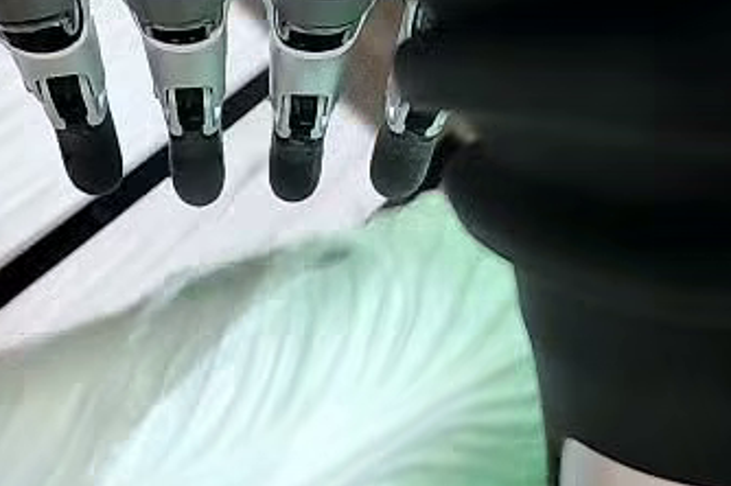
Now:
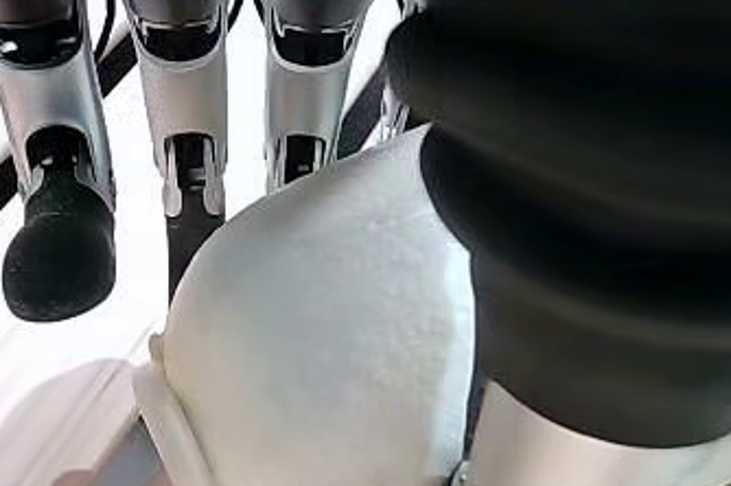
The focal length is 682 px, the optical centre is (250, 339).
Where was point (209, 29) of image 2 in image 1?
on the gripper
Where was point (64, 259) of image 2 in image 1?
moved
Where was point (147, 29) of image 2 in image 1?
on the gripper
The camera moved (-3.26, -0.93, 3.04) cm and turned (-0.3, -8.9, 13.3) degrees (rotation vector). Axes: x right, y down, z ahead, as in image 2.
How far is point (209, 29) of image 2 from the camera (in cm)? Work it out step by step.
Match in image 1: it moves with the camera, so can't triangulate
Depth: about 12.7 cm
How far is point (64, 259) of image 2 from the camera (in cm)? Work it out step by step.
Match in image 1: it moved, so can't triangulate
Depth: about 11.2 cm
